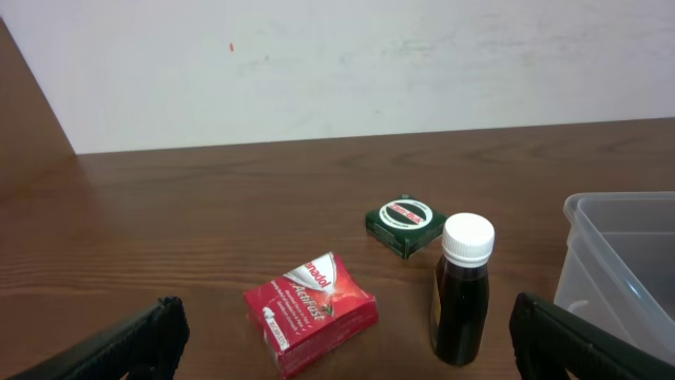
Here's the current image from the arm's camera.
true width of the green box @ <404, 223> (inches): 2.5
grip width for the white ribbed cap (inches): 1.1
